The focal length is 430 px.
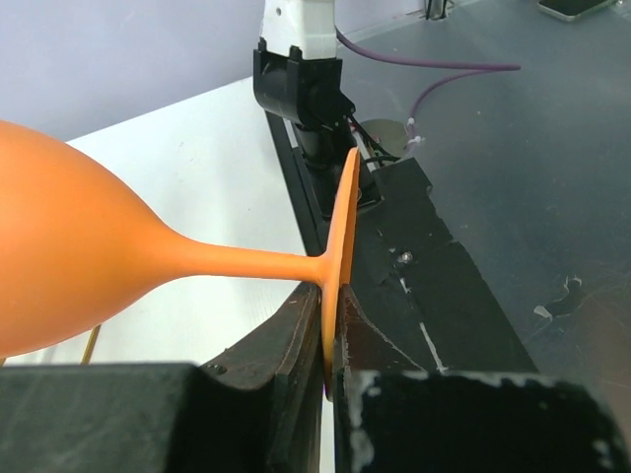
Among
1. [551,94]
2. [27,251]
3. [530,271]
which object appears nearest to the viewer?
[27,251]

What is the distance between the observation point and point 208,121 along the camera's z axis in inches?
25.80

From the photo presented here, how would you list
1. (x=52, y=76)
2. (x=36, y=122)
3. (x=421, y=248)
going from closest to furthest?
(x=421, y=248) → (x=52, y=76) → (x=36, y=122)

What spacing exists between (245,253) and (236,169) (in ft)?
1.49

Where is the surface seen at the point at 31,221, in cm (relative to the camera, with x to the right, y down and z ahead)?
(-7.4, -0.4, 11.6)

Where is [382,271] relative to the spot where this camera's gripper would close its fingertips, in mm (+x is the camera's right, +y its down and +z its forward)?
(60, 16, 264)

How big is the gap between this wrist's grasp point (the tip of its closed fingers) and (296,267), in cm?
2.5

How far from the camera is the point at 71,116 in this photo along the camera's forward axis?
2.415ft

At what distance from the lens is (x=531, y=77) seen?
54.1 centimetres

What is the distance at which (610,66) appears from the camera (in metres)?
0.52

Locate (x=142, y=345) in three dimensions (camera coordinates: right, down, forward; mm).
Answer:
(-171, 108, 434)

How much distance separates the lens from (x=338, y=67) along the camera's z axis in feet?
1.36

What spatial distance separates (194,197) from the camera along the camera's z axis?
55.4cm

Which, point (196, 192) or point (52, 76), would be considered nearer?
point (196, 192)

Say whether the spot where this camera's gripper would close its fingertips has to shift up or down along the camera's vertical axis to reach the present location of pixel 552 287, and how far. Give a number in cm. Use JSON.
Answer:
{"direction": "down", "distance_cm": 2.6}

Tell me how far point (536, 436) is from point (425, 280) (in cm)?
37.7

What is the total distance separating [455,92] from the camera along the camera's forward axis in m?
0.56

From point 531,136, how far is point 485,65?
15.7cm

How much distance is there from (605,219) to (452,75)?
298mm

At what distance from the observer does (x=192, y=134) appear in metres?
0.65

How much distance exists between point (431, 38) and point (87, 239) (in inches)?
25.93

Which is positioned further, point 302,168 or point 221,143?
point 221,143

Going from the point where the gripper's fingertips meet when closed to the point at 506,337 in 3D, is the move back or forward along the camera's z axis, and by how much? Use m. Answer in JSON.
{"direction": "forward", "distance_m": 0.193}

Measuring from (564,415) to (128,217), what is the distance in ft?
0.41

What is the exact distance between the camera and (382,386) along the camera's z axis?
3.2cm

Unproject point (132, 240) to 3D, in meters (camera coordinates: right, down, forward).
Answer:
(-0.053, 0.001, 0.127)

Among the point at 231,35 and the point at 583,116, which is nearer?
the point at 583,116
